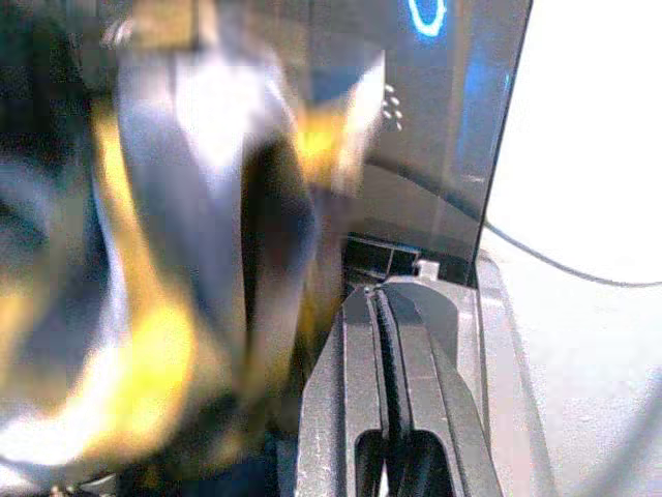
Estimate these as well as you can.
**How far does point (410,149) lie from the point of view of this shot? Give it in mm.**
around 368 mm

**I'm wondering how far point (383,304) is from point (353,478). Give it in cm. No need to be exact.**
around 3 cm

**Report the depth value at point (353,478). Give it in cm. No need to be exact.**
around 6 cm

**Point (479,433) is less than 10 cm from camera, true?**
yes

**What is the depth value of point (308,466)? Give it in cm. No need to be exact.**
around 6 cm

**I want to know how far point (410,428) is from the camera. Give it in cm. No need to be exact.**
around 7 cm

